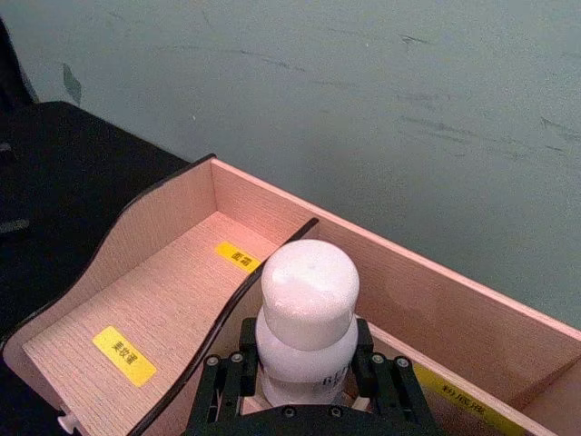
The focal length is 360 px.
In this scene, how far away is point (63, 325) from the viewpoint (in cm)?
23.4

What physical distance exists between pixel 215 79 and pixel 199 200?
0.613 ft

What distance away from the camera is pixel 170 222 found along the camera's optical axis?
0.284 m

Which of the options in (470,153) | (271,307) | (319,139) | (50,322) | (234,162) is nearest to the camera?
(271,307)

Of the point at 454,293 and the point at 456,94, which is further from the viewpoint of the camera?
the point at 456,94

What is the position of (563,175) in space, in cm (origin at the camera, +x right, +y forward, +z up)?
(19.6, 25.3, 3.0)

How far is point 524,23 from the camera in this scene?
0.221m

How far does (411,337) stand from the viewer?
25.0 cm

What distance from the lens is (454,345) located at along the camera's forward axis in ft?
0.747

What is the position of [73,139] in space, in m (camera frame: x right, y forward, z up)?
(-0.358, 0.591, 0.131)

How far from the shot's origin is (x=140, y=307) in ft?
0.807

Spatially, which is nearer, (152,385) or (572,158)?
(152,385)

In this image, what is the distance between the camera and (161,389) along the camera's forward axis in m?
0.205

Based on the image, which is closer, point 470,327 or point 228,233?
point 470,327

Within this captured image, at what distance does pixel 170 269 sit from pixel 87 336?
70 mm

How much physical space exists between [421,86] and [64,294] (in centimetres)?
29.9

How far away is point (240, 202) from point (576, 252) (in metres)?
0.267

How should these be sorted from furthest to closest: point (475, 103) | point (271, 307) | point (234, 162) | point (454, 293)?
1. point (234, 162)
2. point (475, 103)
3. point (454, 293)
4. point (271, 307)

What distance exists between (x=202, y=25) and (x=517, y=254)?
383 millimetres

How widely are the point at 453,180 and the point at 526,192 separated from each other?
54 mm

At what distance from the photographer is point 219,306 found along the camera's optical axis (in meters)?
0.248

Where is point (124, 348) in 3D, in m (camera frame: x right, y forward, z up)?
(-0.103, 0.223, -0.082)

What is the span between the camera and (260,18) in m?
0.334
